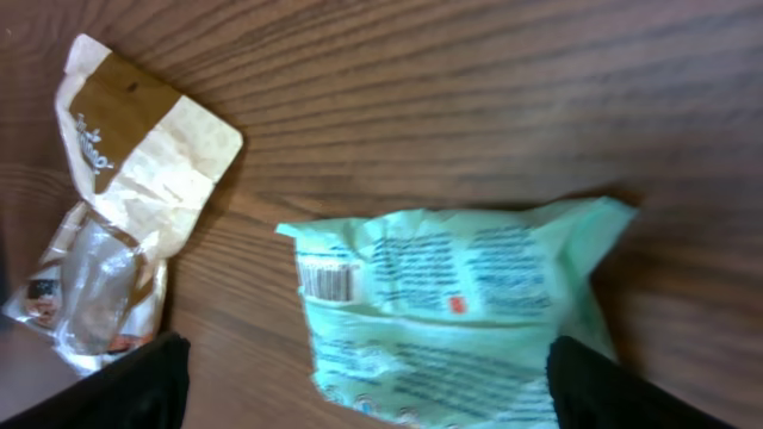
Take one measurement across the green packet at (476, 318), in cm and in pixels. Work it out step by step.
Physical span ≈ 10.3 cm
Edge pixels: (310, 329), (598, 311)
Apparent span = √((598 - 310)² + (329 - 311)²) = 289 px
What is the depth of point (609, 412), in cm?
7.2
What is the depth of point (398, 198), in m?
0.155
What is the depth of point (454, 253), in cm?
11.9
